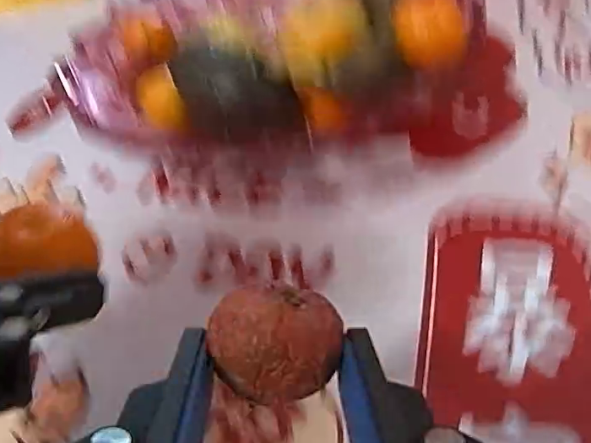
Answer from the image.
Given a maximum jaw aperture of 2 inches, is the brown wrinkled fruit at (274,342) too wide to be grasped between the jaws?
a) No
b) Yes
a)
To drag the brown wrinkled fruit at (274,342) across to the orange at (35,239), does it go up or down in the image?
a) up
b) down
a)
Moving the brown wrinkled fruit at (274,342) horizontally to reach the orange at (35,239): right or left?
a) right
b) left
b)
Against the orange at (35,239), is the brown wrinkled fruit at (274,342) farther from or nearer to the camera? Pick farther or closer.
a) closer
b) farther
a)
